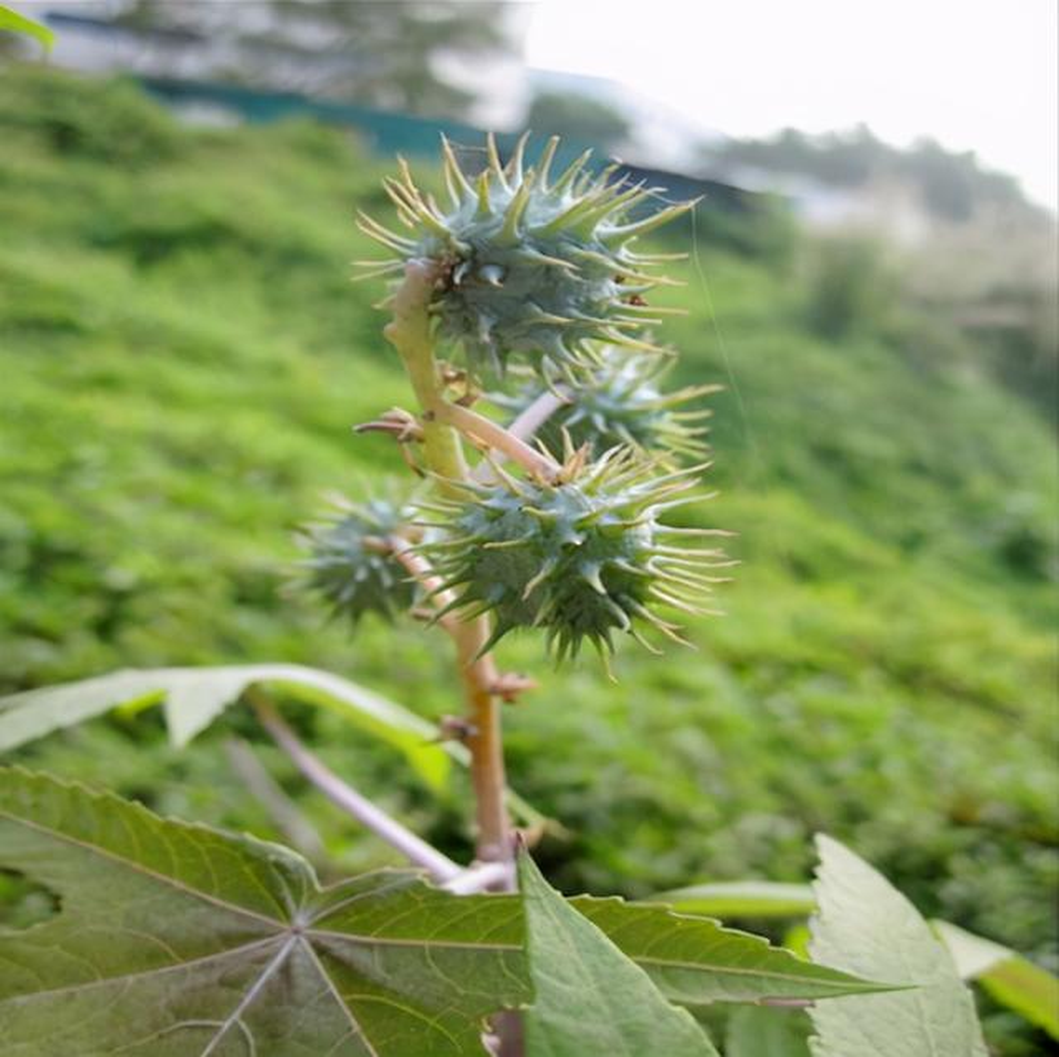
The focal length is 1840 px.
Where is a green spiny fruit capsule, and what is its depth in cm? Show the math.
Pixel: (530, 260)
Opposite edges: (361, 217), (666, 280)
Size in the image = sqrt((666 - 361)**2 + (280 - 217)**2) = 311 px
Real size ~ 2.9 cm
Distance = focal length * real size / size in the image = 1840 * 2.9 / 311 = 17.2 cm
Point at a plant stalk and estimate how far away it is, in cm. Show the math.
Pixel: (479, 627)
Opposite edges: (409, 265), (508, 885)
Size in the image = sqrt((508 - 409)**2 + (885 - 265)**2) = 628 px
Real size ~ 6.7 cm
Distance = focal length * real size / size in the image = 1840 * 6.7 / 628 = 19.6 cm
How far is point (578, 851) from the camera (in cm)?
28.7
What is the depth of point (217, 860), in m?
0.182
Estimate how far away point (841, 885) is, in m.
0.179
